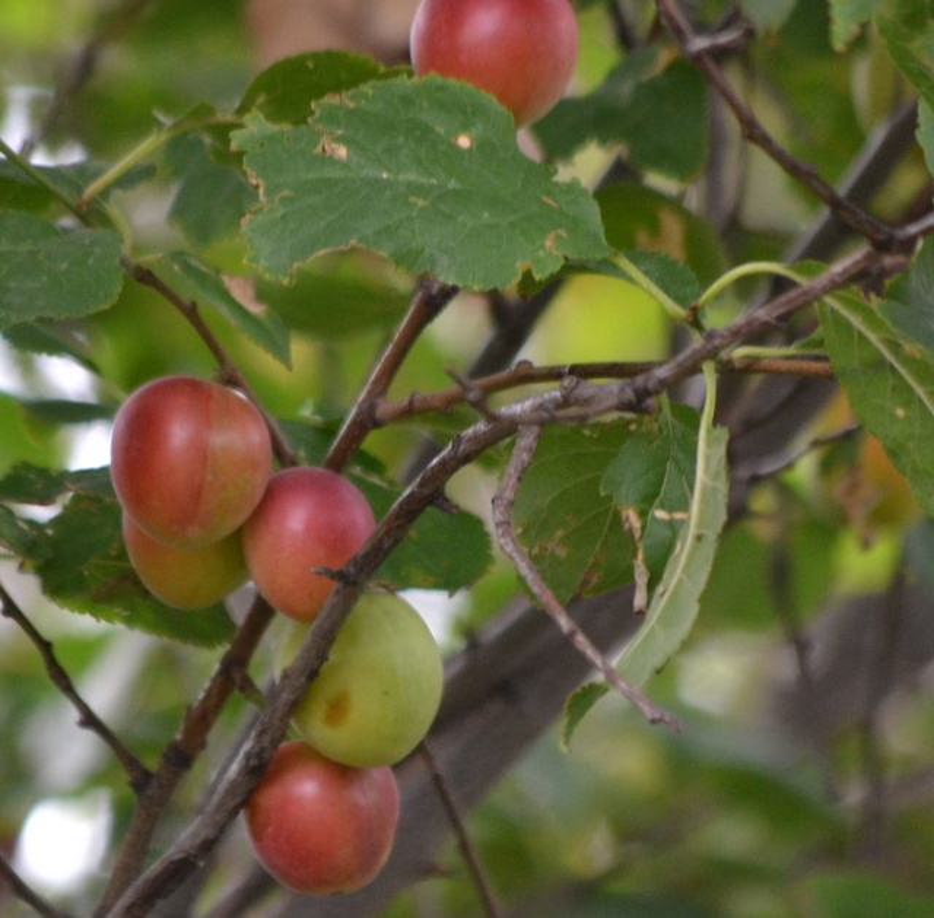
Query: The ripe red fruit at <188, 460> is how far from the cluster of plums at <286, 561> in millimetres? Leave out the unit.
Result: 25
Query: Next, the distance between the fruit tree branch at <183, 752> and the green plum at <371, 685>. Answer in millimetres. Leave out the unit.
Result: 47
Query: Looking at this photo, what's the depth of the spot at pixel <444, 269> in millimetres? Leave out the unit.
Result: 320
